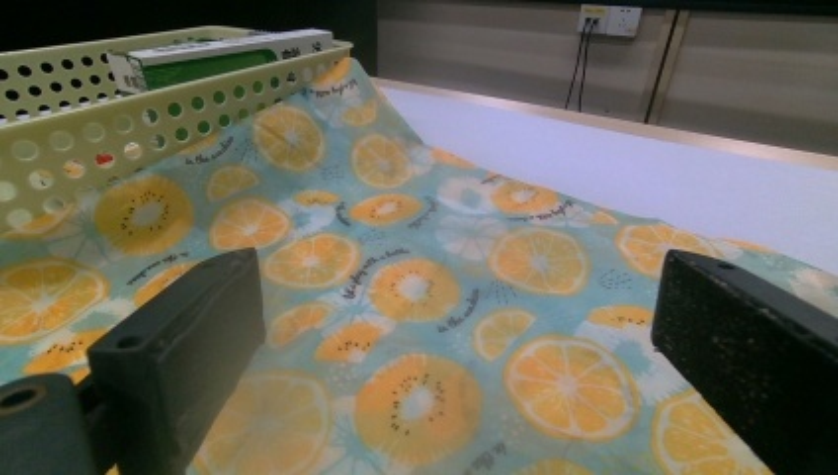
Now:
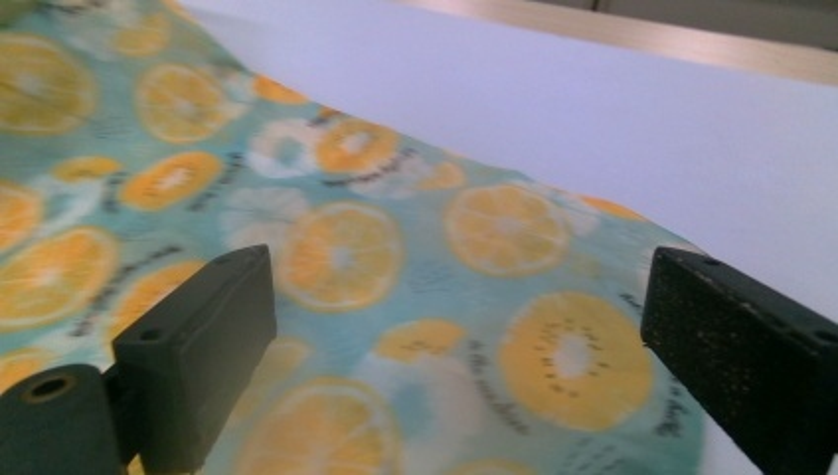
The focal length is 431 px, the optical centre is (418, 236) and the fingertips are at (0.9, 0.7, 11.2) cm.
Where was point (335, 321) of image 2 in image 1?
[549, 301]
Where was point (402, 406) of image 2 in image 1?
[624, 355]
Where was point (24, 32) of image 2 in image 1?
[290, 104]
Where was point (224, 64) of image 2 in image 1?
[410, 138]
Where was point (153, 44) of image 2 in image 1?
[367, 119]
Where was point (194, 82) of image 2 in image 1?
[390, 148]
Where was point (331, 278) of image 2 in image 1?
[536, 275]
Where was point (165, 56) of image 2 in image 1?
[373, 128]
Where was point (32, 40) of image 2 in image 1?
[297, 109]
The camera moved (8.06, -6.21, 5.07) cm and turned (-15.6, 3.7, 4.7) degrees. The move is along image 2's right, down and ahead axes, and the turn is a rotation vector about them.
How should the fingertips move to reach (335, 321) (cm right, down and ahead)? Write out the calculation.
Match in image 1: (549, 301)
Lens distortion: small
With the camera's turn undone = (549, 301) rotated by (15.6, -3.7, -4.7) degrees = (519, 173)
Parallax in x = 519 - 335 = 184 px
Pixels from centre = 519 - 418 = 101 px
Depth = (focal length × move right - pixels from centre × move ahead) / parallax = (431 × 8.06 - 101 × 5.07) / 184 = (3473.86 - 512.07) / 184 = 2961.79 / 184 = 16.1 cm
Right of the camera = (x - centre x) × depth / focal length = (335 - 418) × 16.1 / 431 = -3.1 cm
Down from the camera = (y - centre y) × depth / focal length = (321 - 236) × 16.1 / 431 = 3.2 cm
From the fingertips = (right, down, depth) - fingertips = (-3.1, 3.2, 16.1) - (0.9, 0.7, 11.2) = (-4.0, 2.5, 4.9) cm
Is that point where the fingertips would close? no
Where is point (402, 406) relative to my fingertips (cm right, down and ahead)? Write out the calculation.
Match in image 1: (624, 355)
Lens distortion: small
With the camera's turn undone = (624, 355) rotated by (15.6, -3.7, -4.7) degrees = (589, 218)
Parallax in y = 218 - 406 = -188 px
Pixels from centre = 218 - 236 = -18 px
Depth = (focal length × move down - pixels from centre × move ahead) / parallax = (431 × (-6.21) - (-18) × 5.07) / (-188) = (-2676.51 - (-91.26)) / (-188) = -2585.25 / (-188) = 13.8 cm
Right of the camera = (x - centre x) × depth / focal length = (402 - 418) × 13.8 / 431 = -0.5 cm
Down from the camera = (y - centre y) × depth / focal length = (406 - 236) × 13.8 / 431 = 5.4 cm
From the fingertips = (right, down, depth) - fingertips = (-0.5, 5.4, 13.8) - (0.9, 0.7, 11.2) = (-1.4, 4.7, 2.6) cm
Is that point where the fingertips would close? no
